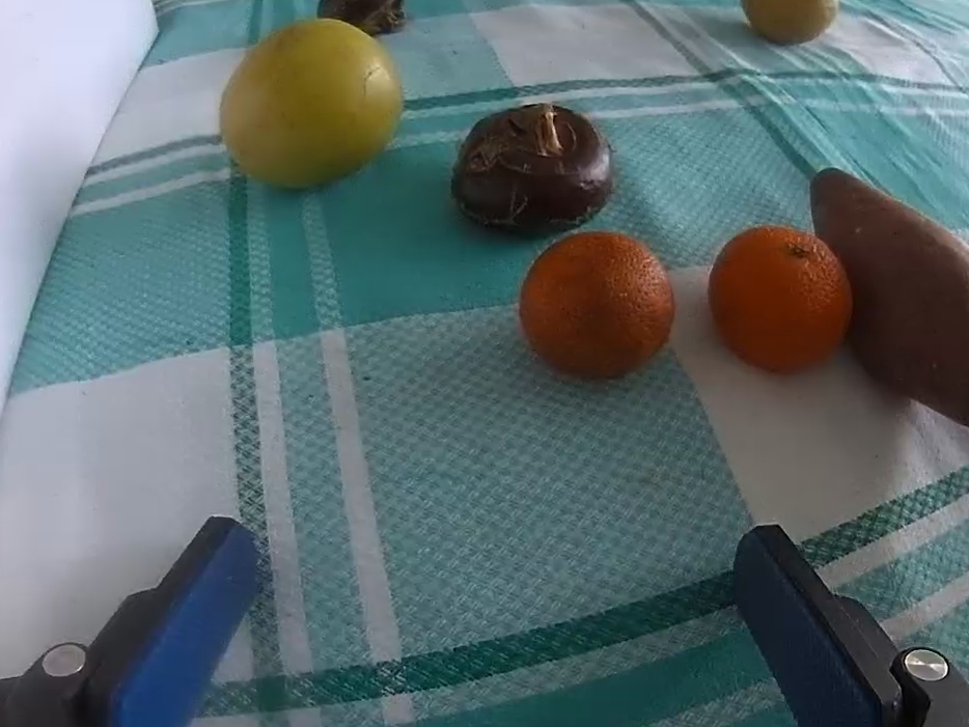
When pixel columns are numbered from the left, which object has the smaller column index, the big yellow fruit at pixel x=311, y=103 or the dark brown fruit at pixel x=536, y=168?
The big yellow fruit
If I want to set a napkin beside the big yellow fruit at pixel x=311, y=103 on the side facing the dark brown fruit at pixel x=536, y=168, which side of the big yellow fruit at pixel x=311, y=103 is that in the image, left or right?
Right
